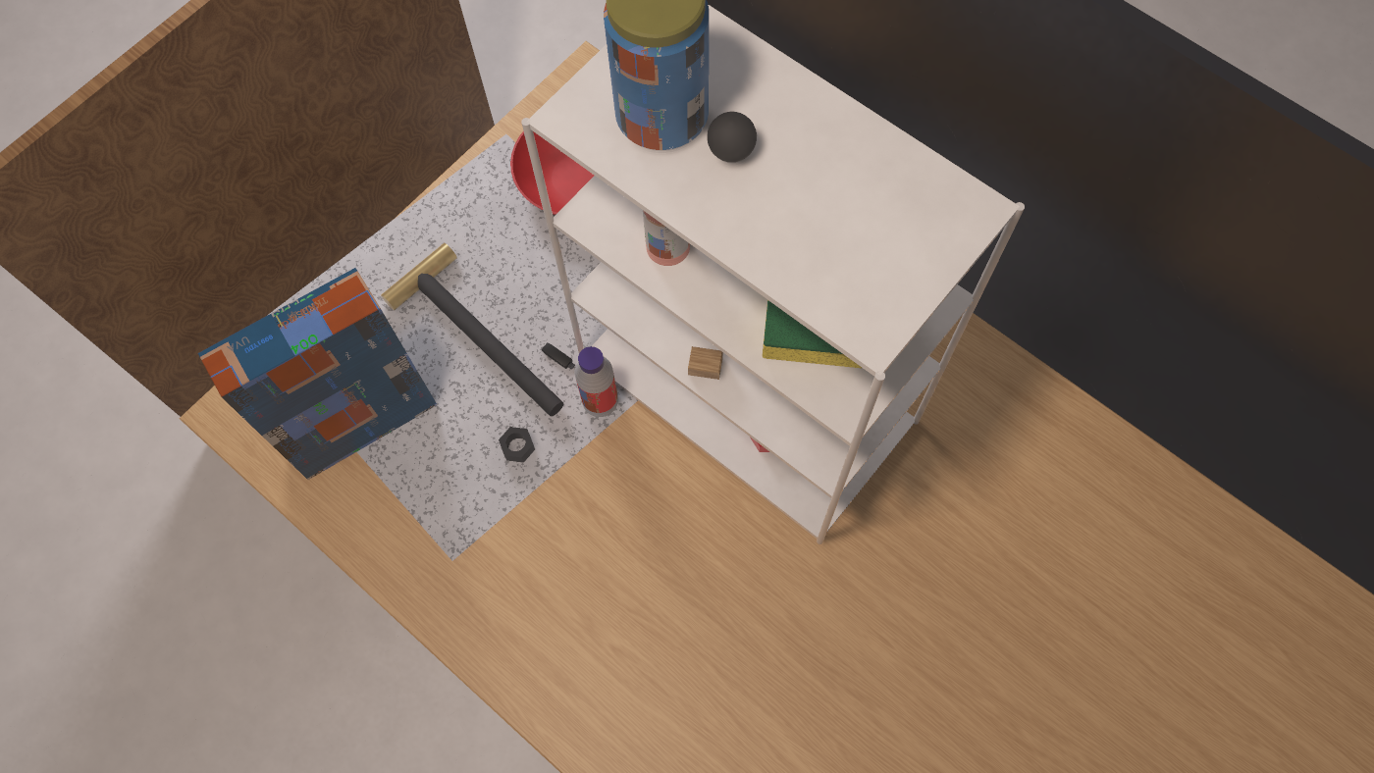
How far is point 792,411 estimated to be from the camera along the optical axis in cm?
128.8

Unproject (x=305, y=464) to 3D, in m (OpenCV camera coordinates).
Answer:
(-0.467, 0.096, 1.416)

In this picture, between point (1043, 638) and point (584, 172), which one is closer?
point (1043, 638)

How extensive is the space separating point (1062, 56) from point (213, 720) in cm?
171.9

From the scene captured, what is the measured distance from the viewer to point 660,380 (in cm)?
149.1

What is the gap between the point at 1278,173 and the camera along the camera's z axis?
1162mm

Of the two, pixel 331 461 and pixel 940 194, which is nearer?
pixel 940 194

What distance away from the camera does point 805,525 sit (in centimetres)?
141.6

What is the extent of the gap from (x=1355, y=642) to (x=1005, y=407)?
1.586ft

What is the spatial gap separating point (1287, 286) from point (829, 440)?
532 mm

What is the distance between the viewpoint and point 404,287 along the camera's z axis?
1.528 m

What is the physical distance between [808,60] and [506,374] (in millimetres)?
591

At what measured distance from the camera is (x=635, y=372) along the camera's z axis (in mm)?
1496

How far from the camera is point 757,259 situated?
0.972 m

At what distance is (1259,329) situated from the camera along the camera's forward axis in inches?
53.40

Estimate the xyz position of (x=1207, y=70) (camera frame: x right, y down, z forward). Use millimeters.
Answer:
(508, -309, 1127)

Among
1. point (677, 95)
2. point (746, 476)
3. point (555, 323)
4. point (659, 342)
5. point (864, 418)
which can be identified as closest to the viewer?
point (677, 95)
